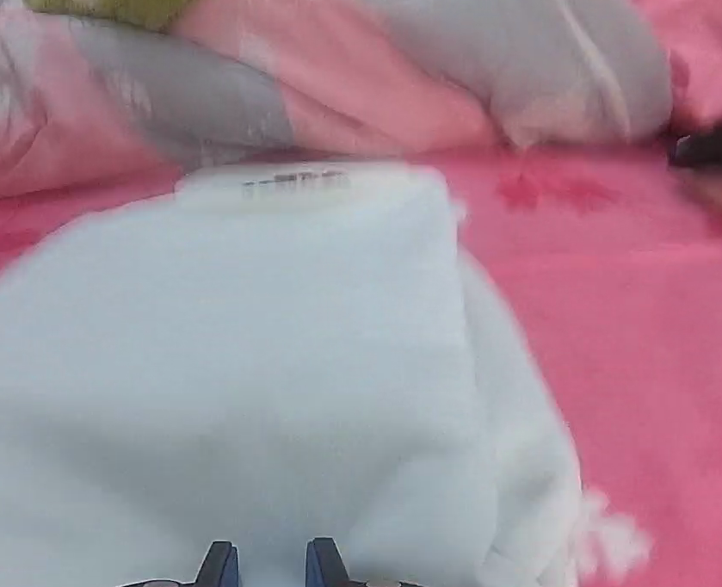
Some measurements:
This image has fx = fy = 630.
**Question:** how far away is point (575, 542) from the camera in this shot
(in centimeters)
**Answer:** approx. 16.4 cm

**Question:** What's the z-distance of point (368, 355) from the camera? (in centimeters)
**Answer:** approx. 19.2 cm

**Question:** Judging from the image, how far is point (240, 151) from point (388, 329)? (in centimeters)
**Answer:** approx. 40.7 cm

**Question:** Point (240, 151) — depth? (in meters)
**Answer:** approx. 0.569 m

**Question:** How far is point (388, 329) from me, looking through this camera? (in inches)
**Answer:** approx. 8.1 in

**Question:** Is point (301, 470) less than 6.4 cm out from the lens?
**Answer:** no

